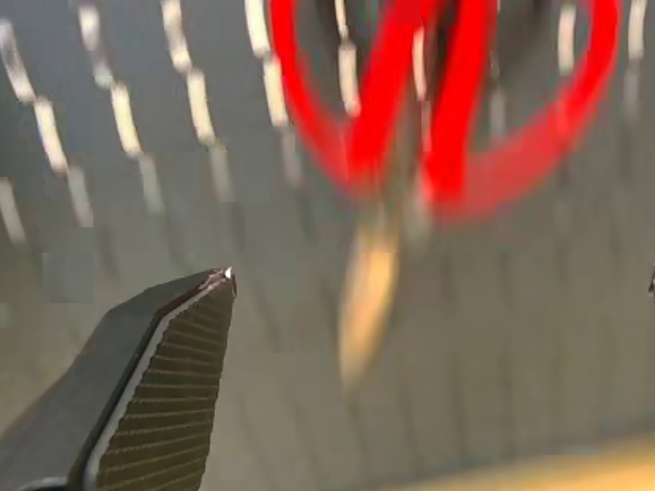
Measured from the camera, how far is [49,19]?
18.5 centimetres

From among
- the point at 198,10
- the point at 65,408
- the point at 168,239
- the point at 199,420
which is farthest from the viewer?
the point at 168,239

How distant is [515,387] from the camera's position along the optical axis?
27.8 cm

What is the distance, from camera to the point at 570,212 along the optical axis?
0.729 feet

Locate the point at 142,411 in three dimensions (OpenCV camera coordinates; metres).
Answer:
(-0.020, 0.018, 0.069)

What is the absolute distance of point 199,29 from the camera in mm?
184

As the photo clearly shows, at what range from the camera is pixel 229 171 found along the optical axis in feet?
0.69

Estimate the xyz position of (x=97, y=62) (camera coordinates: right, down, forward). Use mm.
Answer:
(-68, -54, 191)

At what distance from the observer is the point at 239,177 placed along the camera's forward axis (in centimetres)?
21.1

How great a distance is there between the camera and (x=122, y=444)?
0.213 ft

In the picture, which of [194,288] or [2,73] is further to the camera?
[2,73]

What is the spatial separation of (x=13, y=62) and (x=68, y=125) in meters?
0.02

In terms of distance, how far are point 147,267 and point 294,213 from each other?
5.7 centimetres

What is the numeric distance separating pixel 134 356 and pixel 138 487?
1.4cm

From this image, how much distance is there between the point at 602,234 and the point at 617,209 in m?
0.01

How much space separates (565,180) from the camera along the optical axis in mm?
214

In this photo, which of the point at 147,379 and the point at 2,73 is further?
the point at 2,73

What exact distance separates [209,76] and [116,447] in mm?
146

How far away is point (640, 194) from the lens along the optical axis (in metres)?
0.22

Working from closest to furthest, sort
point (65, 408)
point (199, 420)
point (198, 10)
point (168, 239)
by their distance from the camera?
point (65, 408) → point (199, 420) → point (198, 10) → point (168, 239)

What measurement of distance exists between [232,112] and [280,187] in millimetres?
30

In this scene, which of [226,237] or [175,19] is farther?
[226,237]

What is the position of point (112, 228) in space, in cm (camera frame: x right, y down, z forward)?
(-7.3, -0.6, 22.2)
